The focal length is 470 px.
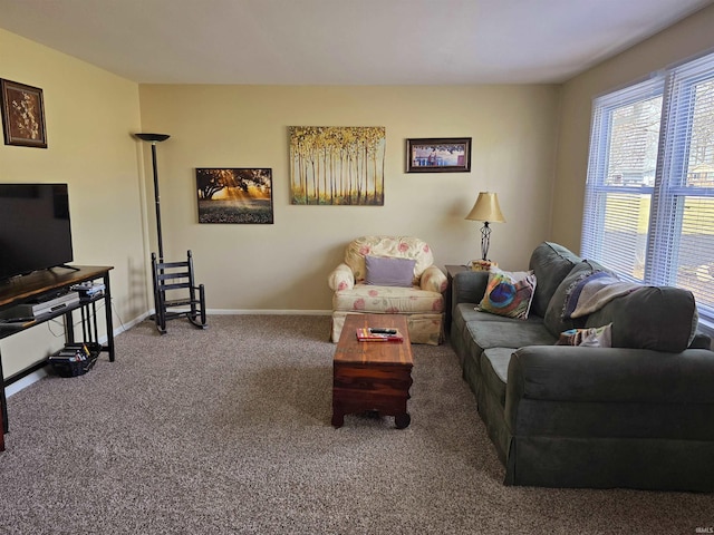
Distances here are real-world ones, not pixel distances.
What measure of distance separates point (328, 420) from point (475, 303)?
169cm

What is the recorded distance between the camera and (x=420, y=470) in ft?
7.73

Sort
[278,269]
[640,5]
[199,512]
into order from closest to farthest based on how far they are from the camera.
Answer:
1. [199,512]
2. [640,5]
3. [278,269]

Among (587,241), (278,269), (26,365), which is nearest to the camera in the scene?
(26,365)

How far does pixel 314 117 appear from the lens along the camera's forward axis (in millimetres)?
4816

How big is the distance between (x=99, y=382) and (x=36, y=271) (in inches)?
35.2

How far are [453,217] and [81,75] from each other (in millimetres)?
3633

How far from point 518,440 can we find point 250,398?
175 centimetres

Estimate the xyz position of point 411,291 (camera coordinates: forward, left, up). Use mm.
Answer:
(4309, -498, -221)

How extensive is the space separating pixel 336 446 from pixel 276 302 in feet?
9.06

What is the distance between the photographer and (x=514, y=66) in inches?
156

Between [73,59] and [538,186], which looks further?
[538,186]

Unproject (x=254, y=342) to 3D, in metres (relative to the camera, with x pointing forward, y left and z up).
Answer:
(4.23, 0.92, -0.68)

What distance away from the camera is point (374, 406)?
2.73 m

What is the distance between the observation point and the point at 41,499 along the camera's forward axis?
2119mm

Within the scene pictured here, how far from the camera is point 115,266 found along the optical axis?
441cm

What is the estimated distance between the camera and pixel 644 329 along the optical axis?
214 cm

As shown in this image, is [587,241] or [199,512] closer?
[199,512]

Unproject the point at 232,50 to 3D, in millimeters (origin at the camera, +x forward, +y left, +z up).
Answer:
(3506, 931, 1624)

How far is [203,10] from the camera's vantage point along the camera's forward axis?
2676 mm

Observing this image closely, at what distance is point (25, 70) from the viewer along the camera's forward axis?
3.28 m

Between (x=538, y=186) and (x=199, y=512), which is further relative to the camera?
(x=538, y=186)

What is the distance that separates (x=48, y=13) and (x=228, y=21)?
1031 mm
